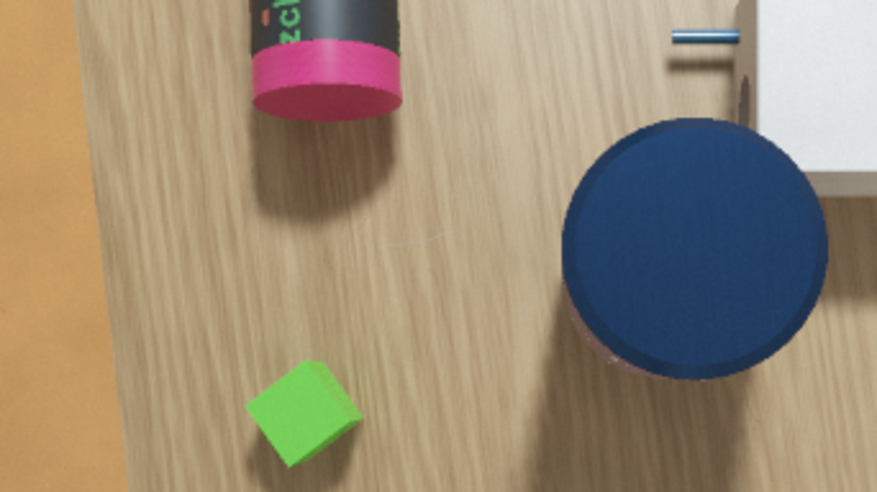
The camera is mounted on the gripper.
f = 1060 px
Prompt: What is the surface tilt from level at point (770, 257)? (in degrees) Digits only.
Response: 0

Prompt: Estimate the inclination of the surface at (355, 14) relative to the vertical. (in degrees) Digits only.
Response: 55

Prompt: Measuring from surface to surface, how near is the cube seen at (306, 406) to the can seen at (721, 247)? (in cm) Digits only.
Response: 8.8

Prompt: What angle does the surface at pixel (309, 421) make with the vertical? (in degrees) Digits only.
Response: 90

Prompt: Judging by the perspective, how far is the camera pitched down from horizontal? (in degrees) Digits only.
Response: 80

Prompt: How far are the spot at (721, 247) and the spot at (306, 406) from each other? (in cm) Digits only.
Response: 16.6

